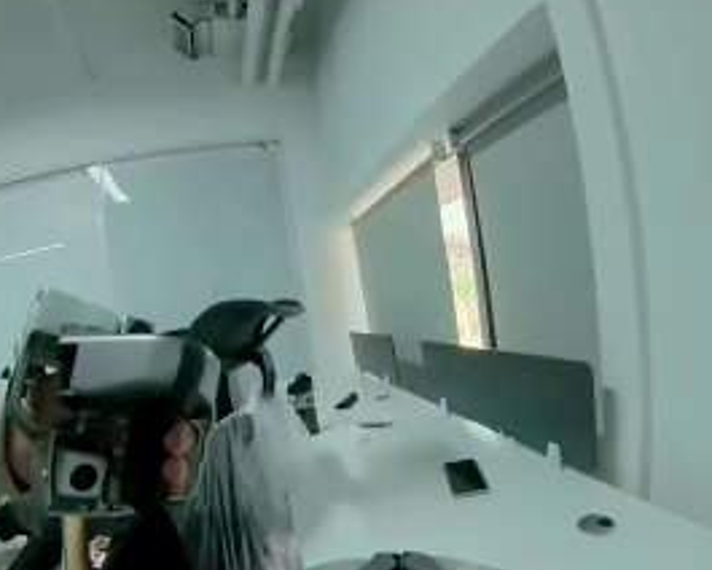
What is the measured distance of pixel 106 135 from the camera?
7.986 feet

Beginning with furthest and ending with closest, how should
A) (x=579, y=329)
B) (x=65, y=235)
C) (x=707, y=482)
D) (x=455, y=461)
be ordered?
1. (x=65, y=235)
2. (x=579, y=329)
3. (x=455, y=461)
4. (x=707, y=482)

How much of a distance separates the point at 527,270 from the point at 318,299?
1.707m

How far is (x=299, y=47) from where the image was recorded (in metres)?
2.839

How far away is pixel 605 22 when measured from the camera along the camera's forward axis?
653mm

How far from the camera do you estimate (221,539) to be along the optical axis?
626mm

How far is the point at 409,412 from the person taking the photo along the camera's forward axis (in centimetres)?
136.6

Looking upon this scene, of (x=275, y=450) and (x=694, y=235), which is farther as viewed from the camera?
(x=275, y=450)

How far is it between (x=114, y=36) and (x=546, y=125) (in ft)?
9.506

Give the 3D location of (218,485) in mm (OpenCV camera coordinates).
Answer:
(-251, 346, 647)

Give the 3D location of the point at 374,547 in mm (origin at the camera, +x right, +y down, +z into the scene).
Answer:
(26, 461, 620)

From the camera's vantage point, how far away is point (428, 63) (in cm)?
128.5

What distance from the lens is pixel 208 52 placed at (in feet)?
8.714

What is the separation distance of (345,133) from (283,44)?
29.73 inches

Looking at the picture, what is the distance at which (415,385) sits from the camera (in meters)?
1.685

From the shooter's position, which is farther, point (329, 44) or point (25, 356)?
point (329, 44)

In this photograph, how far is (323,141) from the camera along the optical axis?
9.037 ft

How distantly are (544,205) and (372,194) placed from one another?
123.5 cm

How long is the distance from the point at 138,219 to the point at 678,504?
9.440ft

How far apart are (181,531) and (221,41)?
114.84 inches

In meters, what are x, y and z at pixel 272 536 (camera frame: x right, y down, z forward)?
(-0.188, 0.522, 0.747)

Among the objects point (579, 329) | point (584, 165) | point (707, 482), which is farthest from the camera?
point (579, 329)
